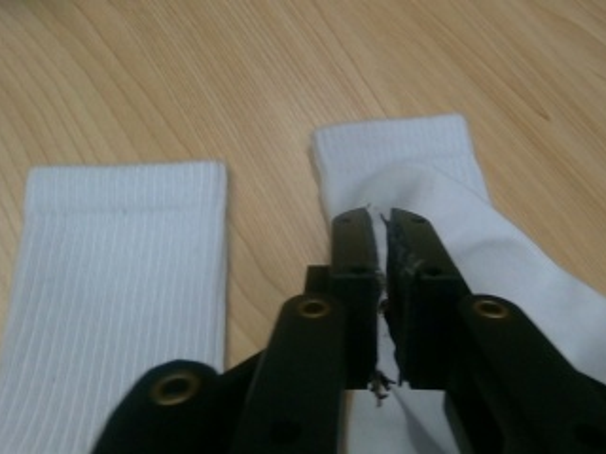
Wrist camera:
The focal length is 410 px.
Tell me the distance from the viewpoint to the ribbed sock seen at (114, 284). 0.149 m
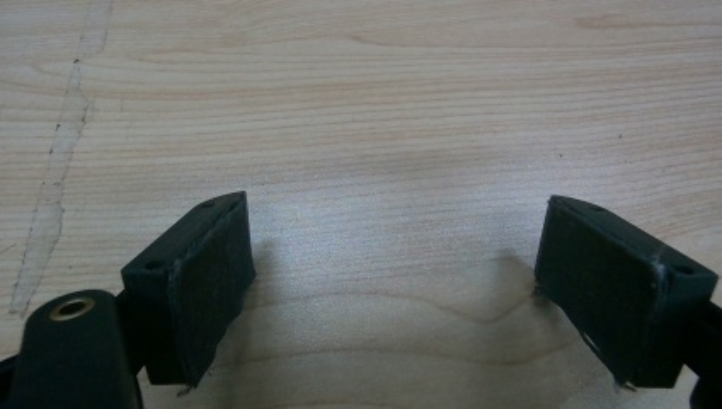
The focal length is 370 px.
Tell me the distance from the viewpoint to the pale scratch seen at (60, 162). 0.115 m
